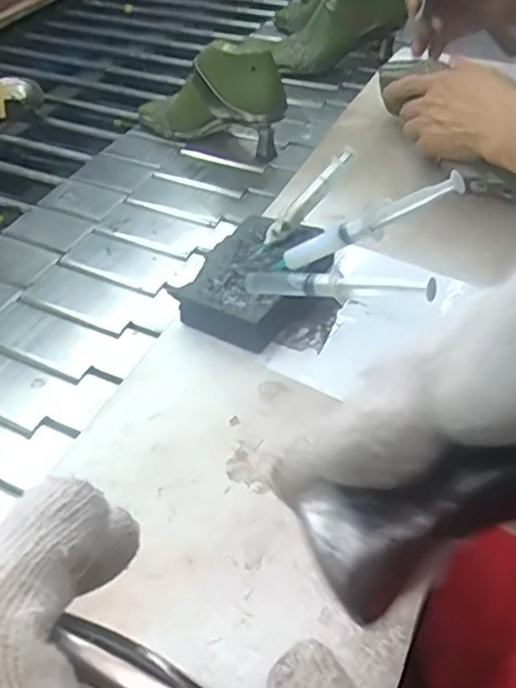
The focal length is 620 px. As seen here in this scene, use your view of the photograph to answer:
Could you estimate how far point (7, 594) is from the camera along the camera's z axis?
0.120 m

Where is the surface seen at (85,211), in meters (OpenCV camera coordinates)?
(-0.205, -0.157, 0.740)

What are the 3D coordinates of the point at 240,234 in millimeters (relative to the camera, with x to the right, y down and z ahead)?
(-15, -95, 547)

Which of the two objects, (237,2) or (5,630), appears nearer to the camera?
(5,630)

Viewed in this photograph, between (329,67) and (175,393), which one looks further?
(329,67)

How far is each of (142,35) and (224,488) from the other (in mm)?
1039

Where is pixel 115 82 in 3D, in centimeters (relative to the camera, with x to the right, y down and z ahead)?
(-23.3, -42.8, 103.0)

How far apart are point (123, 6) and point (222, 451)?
3.798ft

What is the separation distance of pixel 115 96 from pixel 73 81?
11.4 centimetres

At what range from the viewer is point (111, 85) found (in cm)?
102.3

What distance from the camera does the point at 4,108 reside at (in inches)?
33.23

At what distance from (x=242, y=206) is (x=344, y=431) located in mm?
395

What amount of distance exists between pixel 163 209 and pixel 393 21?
0.518 meters

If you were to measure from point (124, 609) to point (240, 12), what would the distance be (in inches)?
46.33

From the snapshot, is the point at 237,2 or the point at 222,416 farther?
the point at 237,2

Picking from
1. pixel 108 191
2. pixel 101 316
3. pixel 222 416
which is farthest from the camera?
pixel 108 191

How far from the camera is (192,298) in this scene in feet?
1.629

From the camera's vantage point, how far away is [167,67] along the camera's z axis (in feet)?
3.418

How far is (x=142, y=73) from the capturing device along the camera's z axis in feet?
3.418

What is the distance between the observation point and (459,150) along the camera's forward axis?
0.619 m

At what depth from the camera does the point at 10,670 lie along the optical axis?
0.362ft

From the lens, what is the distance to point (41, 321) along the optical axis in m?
0.603

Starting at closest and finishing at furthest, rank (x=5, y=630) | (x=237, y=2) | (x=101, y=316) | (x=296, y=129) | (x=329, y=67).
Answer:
(x=5, y=630), (x=101, y=316), (x=296, y=129), (x=329, y=67), (x=237, y=2)
